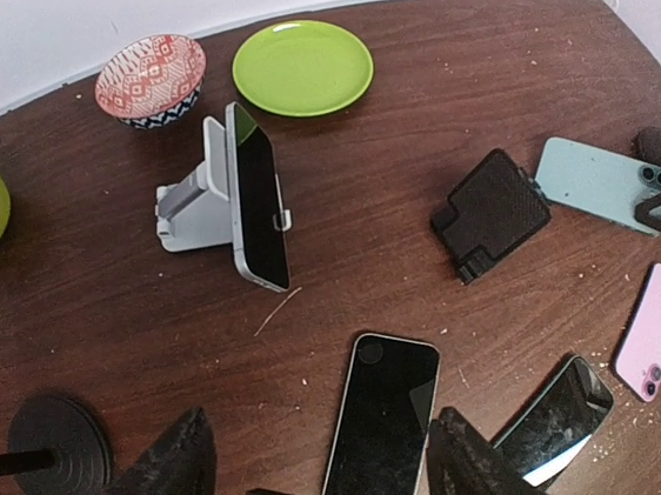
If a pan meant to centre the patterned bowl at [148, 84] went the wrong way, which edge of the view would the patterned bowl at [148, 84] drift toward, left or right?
Left
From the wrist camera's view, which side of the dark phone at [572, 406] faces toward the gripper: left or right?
Left
